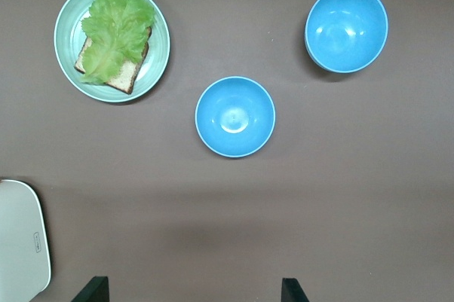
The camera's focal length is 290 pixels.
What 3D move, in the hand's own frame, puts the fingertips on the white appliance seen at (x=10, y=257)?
left 31.7 cm, down 9.7 cm and forward 29.1 cm
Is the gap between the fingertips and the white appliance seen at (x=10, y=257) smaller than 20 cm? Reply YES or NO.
NO
